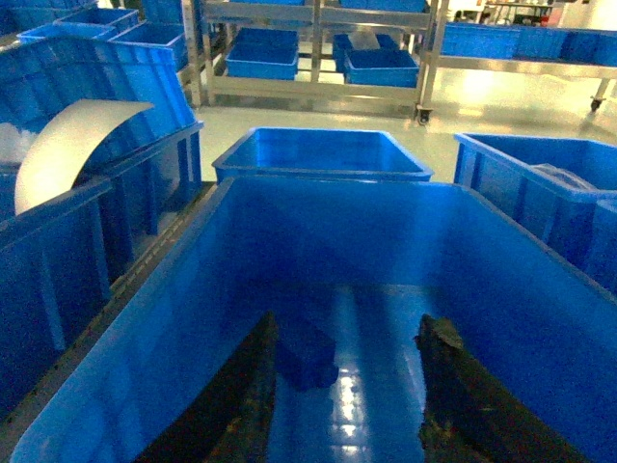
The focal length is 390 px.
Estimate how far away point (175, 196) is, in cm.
79.0
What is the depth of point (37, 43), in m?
0.474
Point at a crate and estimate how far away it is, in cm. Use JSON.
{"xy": [359, 154], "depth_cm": 94.7}
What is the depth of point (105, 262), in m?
0.489
